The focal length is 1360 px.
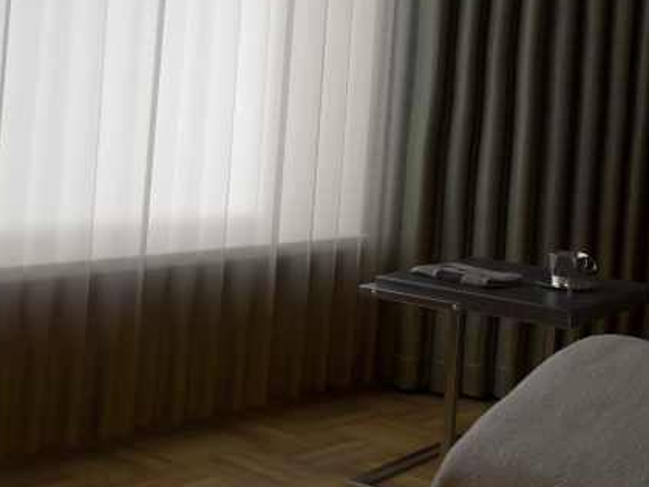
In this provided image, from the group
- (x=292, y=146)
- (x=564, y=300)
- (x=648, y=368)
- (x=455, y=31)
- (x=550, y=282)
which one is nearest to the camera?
(x=648, y=368)

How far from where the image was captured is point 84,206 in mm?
3387

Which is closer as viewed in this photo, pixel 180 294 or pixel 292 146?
pixel 180 294

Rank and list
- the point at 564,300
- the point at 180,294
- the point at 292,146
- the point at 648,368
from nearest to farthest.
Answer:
the point at 648,368
the point at 564,300
the point at 180,294
the point at 292,146

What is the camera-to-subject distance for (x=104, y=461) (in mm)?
3496

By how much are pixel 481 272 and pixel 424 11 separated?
1.14 meters

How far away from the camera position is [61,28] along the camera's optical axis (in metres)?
3.26

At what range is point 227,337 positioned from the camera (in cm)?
385

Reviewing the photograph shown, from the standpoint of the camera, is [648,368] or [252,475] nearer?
[648,368]

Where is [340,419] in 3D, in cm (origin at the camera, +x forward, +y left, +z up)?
(398, -5, -50)

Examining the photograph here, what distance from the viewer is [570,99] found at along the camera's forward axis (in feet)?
13.6

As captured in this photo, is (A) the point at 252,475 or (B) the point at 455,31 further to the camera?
(B) the point at 455,31

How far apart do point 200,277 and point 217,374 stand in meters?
0.29

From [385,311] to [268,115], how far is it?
0.84m

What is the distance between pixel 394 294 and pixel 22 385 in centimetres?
92

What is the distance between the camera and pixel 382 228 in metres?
4.19

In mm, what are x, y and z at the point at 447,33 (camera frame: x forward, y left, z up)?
(4129, -375, 642)

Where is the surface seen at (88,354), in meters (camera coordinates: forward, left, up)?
(3.53, 0.59, -0.27)

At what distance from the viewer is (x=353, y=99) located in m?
4.07

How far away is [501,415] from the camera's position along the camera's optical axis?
257 cm

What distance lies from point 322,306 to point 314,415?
310mm

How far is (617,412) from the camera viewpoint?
8.18 ft

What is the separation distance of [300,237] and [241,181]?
282mm
